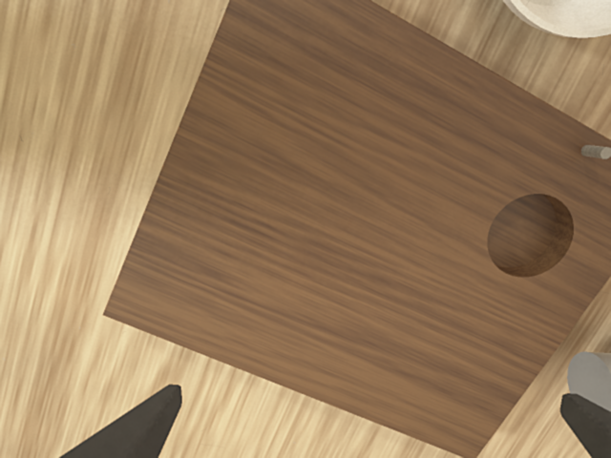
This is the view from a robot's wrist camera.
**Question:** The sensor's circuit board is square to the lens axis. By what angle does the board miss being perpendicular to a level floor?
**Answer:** 74 degrees

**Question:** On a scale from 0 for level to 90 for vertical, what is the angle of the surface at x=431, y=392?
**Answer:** 0 degrees

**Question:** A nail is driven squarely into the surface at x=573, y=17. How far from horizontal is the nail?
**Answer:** 34 degrees

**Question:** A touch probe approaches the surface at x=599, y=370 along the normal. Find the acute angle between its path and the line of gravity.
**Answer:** 90 degrees

